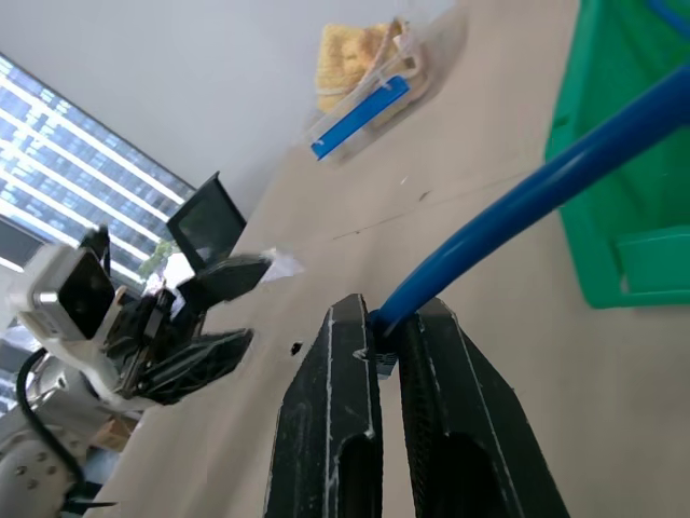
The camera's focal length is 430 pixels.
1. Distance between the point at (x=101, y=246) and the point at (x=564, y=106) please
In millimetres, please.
257 millimeters
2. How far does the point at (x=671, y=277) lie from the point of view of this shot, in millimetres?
153 millimeters
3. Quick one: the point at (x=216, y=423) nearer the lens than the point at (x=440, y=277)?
no
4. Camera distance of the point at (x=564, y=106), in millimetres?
165 millimeters
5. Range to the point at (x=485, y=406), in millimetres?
62 millimeters
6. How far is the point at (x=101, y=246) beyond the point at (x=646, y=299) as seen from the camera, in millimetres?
100 millimeters
